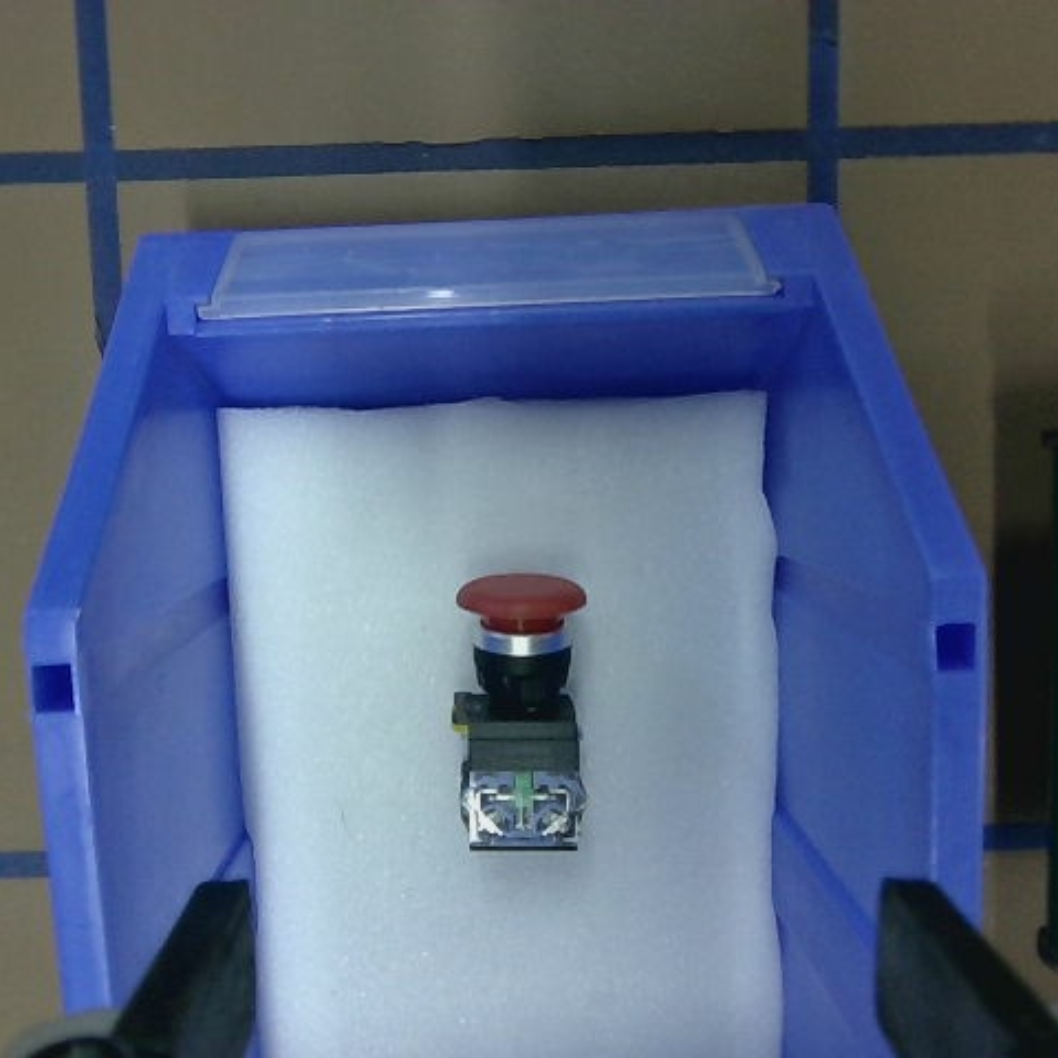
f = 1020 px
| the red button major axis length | 35 mm |
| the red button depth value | 287 mm |
